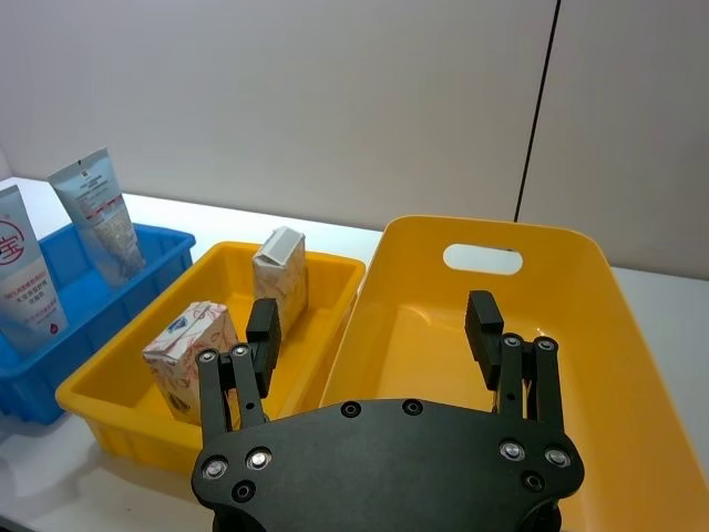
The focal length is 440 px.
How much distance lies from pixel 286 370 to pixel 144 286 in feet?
0.58

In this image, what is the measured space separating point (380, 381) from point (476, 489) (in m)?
0.34

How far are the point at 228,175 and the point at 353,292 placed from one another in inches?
15.65

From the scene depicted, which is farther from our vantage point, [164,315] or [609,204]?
[609,204]

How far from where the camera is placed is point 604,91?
486 millimetres

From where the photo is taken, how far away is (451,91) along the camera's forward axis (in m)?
0.54

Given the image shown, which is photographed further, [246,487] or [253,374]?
[253,374]

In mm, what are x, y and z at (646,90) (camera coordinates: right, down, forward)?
(317, -191, 470)

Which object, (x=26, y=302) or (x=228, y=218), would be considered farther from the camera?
(x=228, y=218)

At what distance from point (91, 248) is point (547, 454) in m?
0.49

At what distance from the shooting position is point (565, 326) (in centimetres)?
46.0

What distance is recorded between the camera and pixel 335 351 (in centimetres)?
40.3

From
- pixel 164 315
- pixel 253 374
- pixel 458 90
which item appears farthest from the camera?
pixel 458 90

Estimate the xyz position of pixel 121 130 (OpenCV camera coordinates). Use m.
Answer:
(-0.399, -0.229, 0.734)

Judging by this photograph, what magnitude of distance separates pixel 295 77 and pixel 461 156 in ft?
0.83

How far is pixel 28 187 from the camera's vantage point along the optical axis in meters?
0.81

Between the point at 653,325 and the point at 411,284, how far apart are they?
0.29 metres

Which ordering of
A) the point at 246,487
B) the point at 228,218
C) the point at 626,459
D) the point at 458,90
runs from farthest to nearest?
the point at 228,218 > the point at 458,90 > the point at 626,459 > the point at 246,487

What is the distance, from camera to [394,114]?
58.3 cm

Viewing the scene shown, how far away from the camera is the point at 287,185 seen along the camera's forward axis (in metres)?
0.70

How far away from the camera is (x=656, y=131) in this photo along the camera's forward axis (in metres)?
0.49

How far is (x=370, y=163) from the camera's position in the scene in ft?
2.09

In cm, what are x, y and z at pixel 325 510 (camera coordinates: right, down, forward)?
(-0.7, 5.5, 9.7)
